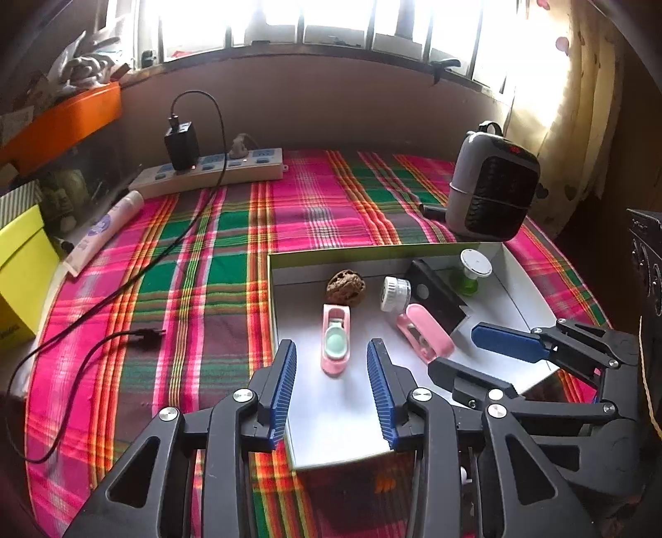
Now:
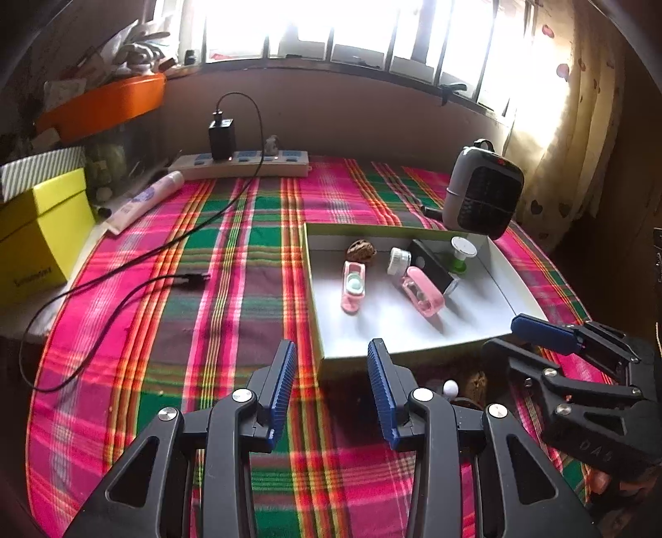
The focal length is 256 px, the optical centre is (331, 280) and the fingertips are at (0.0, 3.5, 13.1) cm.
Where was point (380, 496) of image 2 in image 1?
out of view
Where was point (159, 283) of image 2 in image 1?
[115, 341]
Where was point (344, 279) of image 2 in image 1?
[323, 331]
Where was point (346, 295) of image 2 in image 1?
[325, 358]
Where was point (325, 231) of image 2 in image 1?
[297, 262]
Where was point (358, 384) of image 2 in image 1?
[344, 476]
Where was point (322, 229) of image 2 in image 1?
[293, 259]
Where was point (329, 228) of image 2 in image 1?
[302, 257]
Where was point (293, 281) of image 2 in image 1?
[261, 332]
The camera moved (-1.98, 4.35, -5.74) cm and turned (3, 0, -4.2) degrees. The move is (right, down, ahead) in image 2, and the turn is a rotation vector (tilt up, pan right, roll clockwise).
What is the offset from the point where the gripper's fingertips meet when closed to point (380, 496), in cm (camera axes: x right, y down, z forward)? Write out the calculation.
In image 1: out of view, so can't triangulate
Depth ≈ 11.7 cm
Right of the camera ≈ 3.2 cm
Down from the camera ≈ 13.7 cm
From the fingertips = (right, down, depth) − fingertips = (3.2, 13.7, 11.7) − (0.0, 3.5, 13.1) = (3.2, 10.2, -1.4) cm
Between the fingers? no
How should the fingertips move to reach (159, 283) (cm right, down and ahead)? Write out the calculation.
In image 1: (115, 341)
Lens distortion: too large to triangulate
Depth ≈ 21.1 cm
Right of the camera ≈ -16.9 cm
Down from the camera ≈ 0.3 cm
From the fingertips = (right, down, depth) − fingertips = (-16.9, 0.3, 21.1) − (0.0, 3.5, 13.1) = (-16.9, -3.2, 8.0) cm
Between the fingers? no
